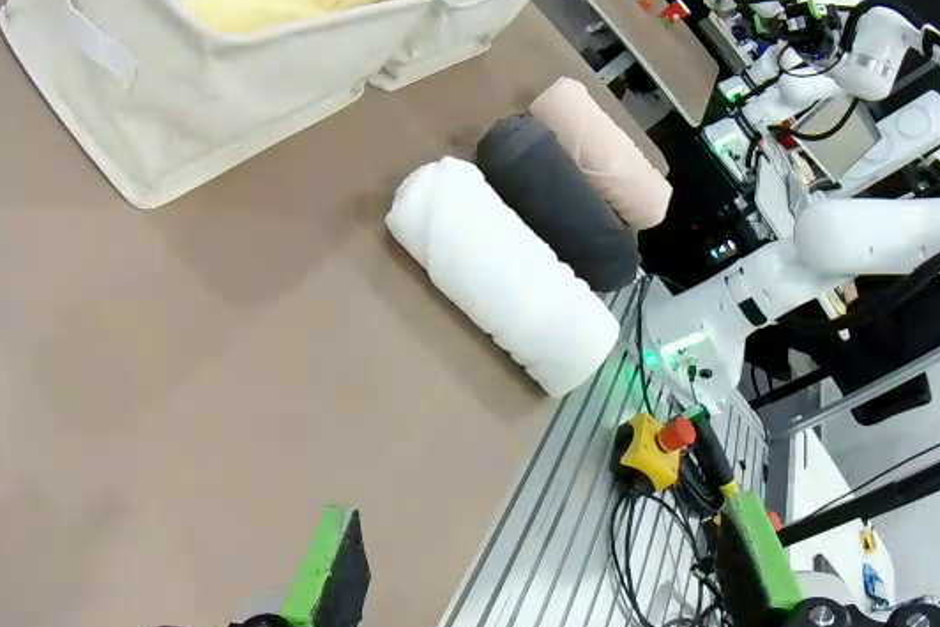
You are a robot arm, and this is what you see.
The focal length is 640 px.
Depth from the camera, the white towel at (476, 249) as reference: is the pale pink towel at (633, 188) farther or closer?
Farther
To get the white towel at (476, 249) over to the pale pink towel at (633, 188), would it have to go right or left in the image?
Right
The gripper's maximum opening is 0.2m. Is the white towel at (476, 249) too wide to go between the fingers? Reply YES or NO.
NO
